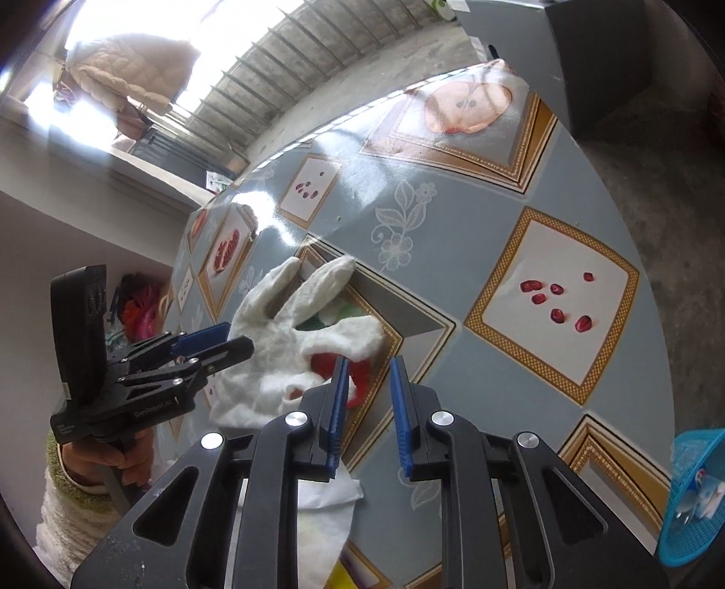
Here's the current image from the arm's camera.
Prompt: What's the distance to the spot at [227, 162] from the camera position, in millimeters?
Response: 1533 mm

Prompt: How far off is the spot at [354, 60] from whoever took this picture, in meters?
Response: 1.352 m

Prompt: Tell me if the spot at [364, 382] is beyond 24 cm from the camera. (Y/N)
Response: N

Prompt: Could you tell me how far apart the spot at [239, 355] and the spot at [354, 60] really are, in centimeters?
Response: 201.1 cm

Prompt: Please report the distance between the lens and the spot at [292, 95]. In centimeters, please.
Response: 159.4 cm

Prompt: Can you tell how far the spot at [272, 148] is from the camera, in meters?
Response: 1.472 m

